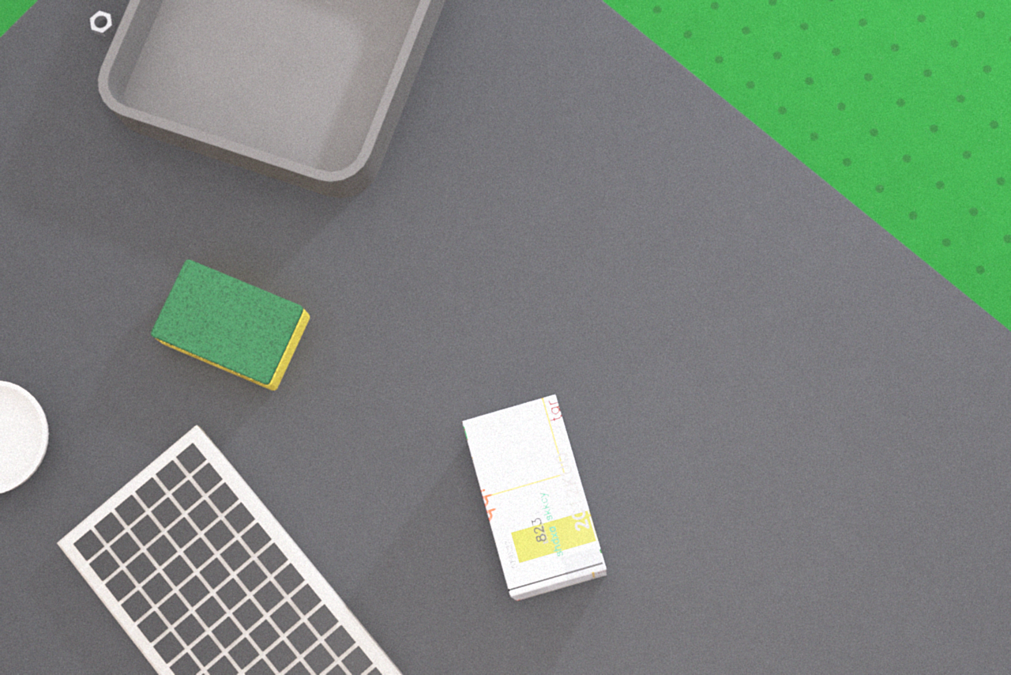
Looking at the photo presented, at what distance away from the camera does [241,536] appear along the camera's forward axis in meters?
1.065

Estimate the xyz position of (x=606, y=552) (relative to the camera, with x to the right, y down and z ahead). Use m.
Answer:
(0.071, 0.153, 1.062)

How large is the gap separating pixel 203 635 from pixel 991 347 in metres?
0.598

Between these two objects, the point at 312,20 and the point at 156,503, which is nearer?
the point at 156,503

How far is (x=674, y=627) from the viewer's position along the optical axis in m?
1.047

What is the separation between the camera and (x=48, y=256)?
1138mm

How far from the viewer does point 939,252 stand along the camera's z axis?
2012 millimetres

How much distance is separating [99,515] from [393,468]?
21.4 centimetres

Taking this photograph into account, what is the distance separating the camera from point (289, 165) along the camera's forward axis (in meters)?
1.097

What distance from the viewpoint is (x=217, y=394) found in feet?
3.628

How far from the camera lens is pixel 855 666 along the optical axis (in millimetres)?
1033

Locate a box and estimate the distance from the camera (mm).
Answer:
(534,498), 1004 mm

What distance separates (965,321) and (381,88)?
467mm

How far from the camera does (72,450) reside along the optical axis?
1104 millimetres

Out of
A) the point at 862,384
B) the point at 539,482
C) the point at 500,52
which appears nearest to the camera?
the point at 539,482

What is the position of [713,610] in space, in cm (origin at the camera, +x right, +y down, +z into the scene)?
(14.6, 19.1, 104.8)

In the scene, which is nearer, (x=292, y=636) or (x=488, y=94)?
(x=292, y=636)

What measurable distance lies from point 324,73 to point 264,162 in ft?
0.318
